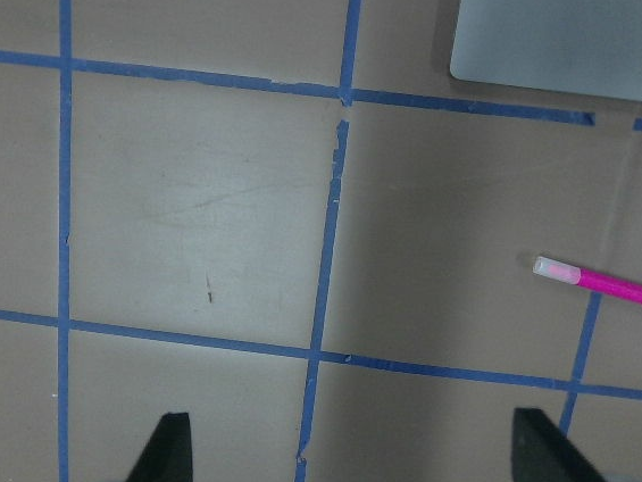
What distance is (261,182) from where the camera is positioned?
1.503ft

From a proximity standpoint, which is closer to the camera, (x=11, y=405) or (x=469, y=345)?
(x=469, y=345)

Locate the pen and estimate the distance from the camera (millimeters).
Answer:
(599, 282), 455 millimeters

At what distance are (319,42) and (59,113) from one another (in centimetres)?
23.4

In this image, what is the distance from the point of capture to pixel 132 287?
0.488 metres

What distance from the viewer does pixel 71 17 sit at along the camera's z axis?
0.430 m

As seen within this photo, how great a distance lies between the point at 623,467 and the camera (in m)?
0.512

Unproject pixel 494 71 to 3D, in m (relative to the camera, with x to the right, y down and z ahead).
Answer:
(0.139, -0.136, 0.420)

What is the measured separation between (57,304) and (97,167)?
0.140m

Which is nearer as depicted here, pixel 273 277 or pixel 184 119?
pixel 184 119

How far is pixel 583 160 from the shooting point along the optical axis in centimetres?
44.1

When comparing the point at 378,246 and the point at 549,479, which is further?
the point at 378,246

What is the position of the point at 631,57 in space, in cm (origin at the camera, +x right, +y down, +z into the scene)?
(24.3, -14.4, 41.2)

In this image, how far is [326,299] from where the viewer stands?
0.482 m

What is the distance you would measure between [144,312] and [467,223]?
30.7 cm

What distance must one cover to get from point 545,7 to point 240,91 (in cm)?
25.1

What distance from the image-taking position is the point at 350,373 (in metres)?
0.500

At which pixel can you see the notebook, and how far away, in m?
[566,14], 0.407 m

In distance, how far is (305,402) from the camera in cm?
51.0
